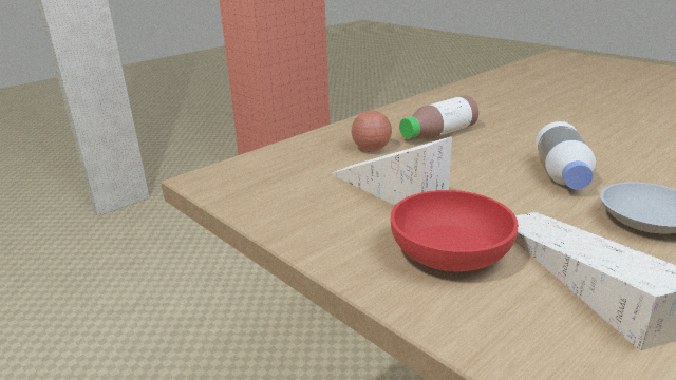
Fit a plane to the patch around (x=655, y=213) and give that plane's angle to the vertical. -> approx. 89 degrees
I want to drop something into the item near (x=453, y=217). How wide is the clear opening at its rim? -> approx. 11.1 cm
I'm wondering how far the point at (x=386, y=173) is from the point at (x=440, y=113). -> approx. 21.1 cm
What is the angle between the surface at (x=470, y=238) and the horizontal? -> approx. 0 degrees
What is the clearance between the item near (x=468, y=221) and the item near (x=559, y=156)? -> approx. 12.1 cm
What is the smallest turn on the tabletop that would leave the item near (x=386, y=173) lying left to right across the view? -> approx. 50 degrees
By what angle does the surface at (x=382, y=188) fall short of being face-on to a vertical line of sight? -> approx. 90 degrees
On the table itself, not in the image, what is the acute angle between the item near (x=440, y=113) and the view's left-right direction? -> approx. 35 degrees
